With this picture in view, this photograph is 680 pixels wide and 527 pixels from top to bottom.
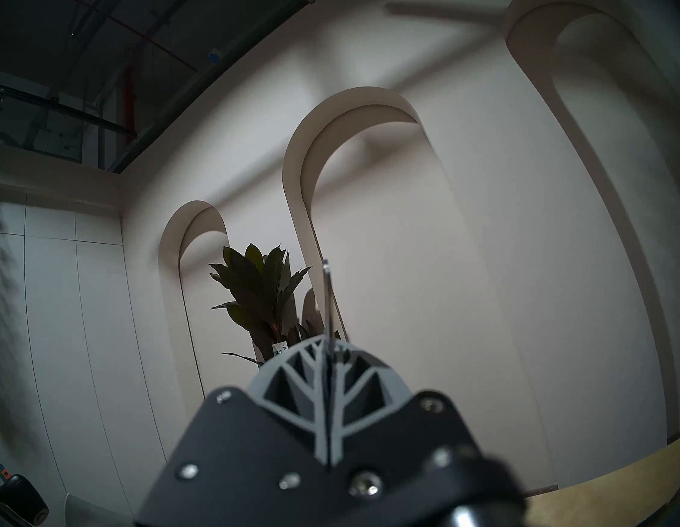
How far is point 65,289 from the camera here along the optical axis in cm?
181.6

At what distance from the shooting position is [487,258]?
1.164 meters

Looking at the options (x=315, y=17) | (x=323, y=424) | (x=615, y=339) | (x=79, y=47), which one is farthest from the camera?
(x=79, y=47)

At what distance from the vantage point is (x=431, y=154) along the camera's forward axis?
1472mm

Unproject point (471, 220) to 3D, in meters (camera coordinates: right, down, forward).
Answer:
(0.547, -0.174, 1.197)

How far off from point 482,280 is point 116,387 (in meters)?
2.537

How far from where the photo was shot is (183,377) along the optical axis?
2.019 m

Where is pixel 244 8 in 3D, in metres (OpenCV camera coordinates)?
(-1.020, -2.793, 2.734)

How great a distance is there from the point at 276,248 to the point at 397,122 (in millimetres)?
963

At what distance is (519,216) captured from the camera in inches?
43.89

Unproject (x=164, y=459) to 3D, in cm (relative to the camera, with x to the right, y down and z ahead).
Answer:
(-136.4, 154.7, 200.4)

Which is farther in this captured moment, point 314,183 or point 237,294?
point 314,183

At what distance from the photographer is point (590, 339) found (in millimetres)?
972

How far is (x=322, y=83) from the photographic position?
1.581 m

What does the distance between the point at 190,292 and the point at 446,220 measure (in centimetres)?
195.2

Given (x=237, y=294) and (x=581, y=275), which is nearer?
(x=581, y=275)

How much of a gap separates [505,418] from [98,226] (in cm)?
311.8

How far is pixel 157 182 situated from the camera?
7.311 ft

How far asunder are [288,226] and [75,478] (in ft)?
7.115

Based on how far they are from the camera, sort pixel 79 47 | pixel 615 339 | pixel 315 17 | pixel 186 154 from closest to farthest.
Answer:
pixel 615 339, pixel 315 17, pixel 186 154, pixel 79 47

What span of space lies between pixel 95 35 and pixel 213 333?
12.054 feet

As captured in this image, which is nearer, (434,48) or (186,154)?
(434,48)

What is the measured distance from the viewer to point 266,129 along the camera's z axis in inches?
68.18
